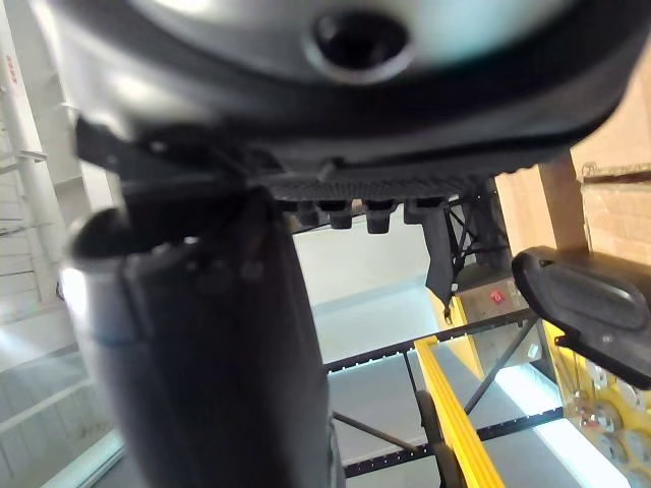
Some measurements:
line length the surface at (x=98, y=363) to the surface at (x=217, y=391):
0.9 in
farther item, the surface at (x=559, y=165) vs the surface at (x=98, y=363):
the surface at (x=559, y=165)
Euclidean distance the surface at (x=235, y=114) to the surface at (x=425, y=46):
1.4 in
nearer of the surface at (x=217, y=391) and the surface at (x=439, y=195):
the surface at (x=217, y=391)
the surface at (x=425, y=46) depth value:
2.0 in
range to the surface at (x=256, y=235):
2.5 in
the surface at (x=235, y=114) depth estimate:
2.2 in
